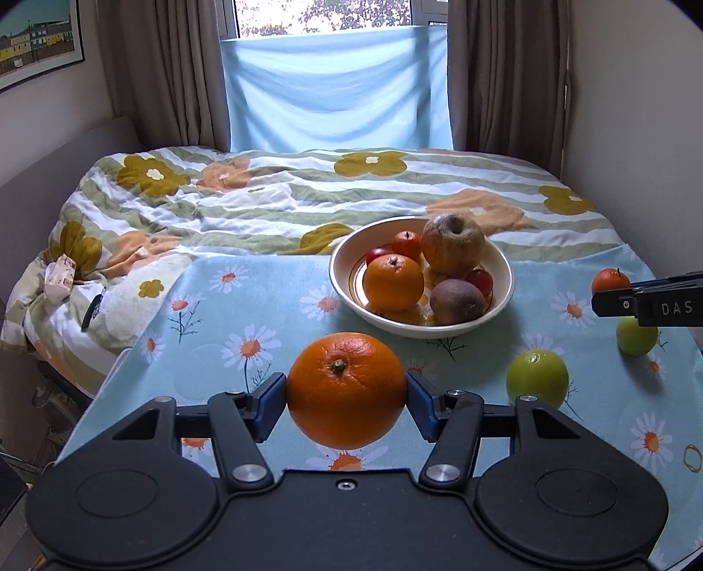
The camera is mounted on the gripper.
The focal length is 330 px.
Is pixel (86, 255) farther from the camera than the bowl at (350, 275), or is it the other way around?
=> Pixel (86, 255).
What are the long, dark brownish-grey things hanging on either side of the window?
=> Curtains
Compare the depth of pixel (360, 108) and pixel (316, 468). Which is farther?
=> Pixel (360, 108).
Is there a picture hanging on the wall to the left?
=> Yes, part of a framed picture is visible on the left wall.
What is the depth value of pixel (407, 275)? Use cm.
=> Around 30.1cm.
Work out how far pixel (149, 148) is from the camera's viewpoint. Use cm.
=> Around 135.4cm.
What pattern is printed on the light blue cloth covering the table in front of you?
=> It has white daisies with orange centers printed on it.
